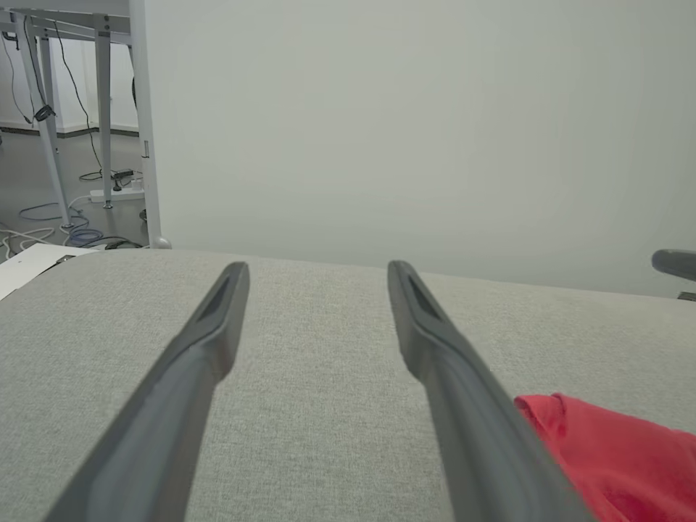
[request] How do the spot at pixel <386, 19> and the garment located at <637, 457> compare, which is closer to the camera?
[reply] garment located at <637, 457>
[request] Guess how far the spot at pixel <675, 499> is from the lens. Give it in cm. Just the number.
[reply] 20.9
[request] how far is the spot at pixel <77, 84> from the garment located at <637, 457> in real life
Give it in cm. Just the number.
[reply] 323.6
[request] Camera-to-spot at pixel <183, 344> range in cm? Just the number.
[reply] 7.2
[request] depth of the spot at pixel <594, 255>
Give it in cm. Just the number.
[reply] 76.9
